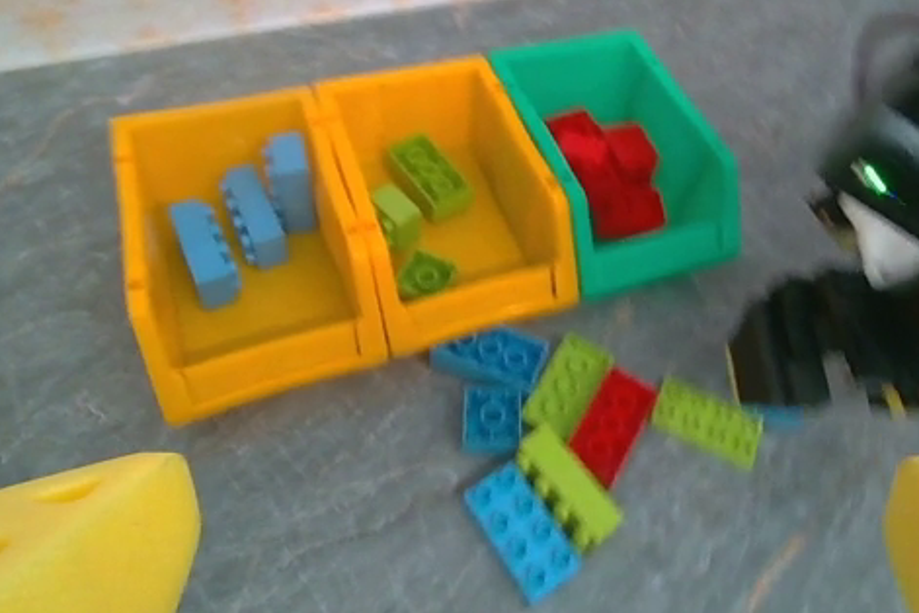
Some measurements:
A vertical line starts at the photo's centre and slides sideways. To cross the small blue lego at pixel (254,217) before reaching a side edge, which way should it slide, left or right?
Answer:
left
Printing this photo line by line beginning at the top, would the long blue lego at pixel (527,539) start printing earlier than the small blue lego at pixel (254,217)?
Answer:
no
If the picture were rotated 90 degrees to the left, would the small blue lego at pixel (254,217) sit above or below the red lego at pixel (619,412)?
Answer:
below
